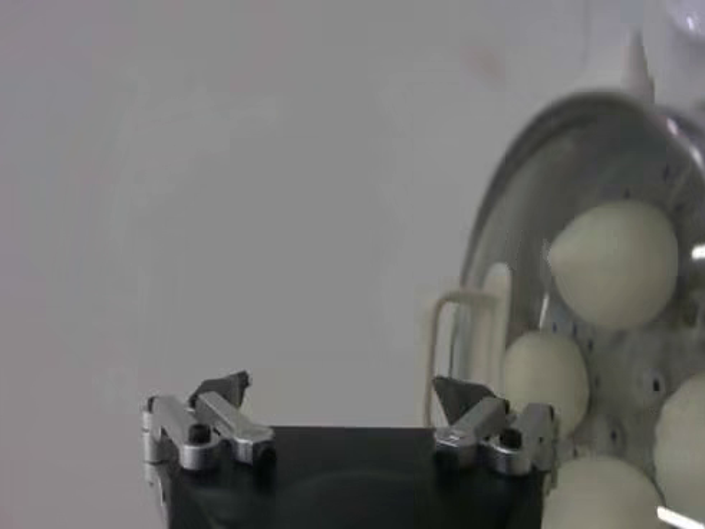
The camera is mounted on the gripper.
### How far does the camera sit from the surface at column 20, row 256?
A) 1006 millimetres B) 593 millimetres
B) 593 millimetres

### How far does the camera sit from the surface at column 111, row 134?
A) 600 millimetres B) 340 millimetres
A) 600 millimetres

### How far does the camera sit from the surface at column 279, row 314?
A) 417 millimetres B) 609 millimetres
B) 609 millimetres

